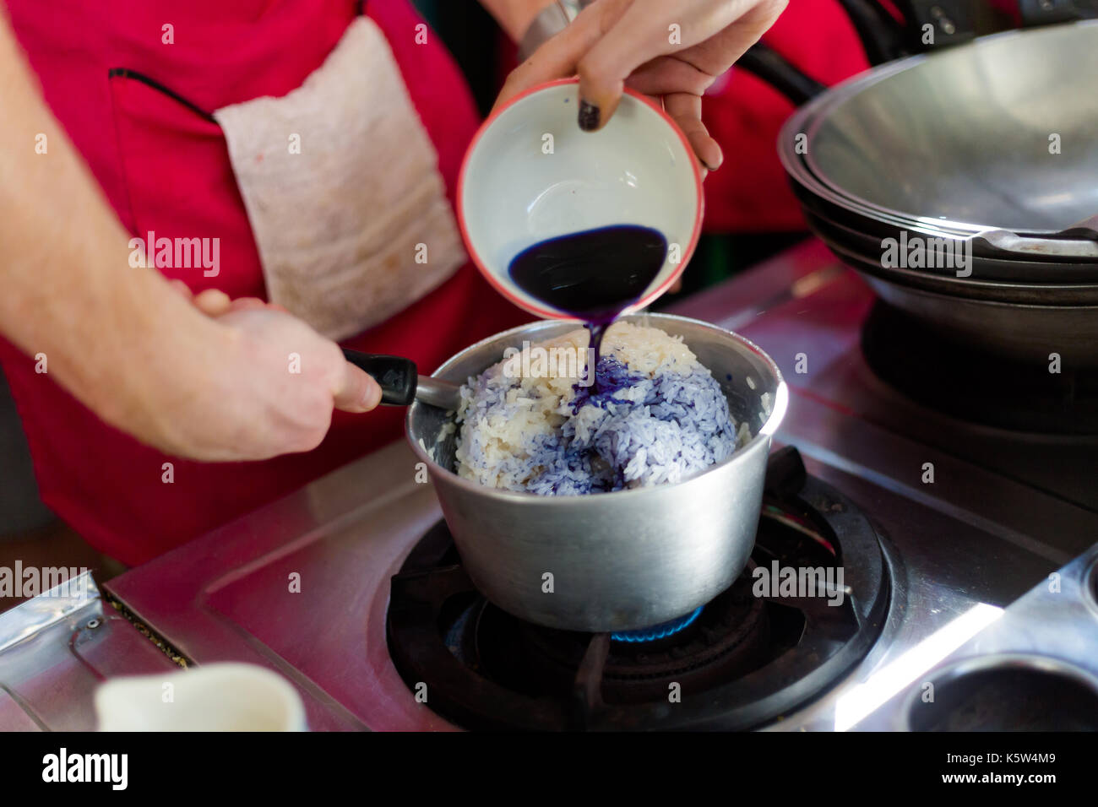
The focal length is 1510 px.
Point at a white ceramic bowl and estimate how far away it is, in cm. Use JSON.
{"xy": [574, 185], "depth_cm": 81.2}
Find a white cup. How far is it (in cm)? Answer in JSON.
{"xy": [201, 701], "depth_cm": 61.2}
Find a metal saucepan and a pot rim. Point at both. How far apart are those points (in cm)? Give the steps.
Metal saucepan: pixel (606, 528), depth ≈ 66.8 cm
Pot rim: pixel (618, 494), depth ≈ 65.8 cm
Gap in the image plane ≈ 1.6 cm
Depth gap = 66.8 - 65.8 = 1.0 cm
Straight-line distance = √(gap in the image plane² + depth gap²) = √(1.6² + 1.0²) = 1.9 cm
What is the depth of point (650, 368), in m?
0.781
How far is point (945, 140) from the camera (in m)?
1.006
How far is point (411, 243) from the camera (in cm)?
102.9
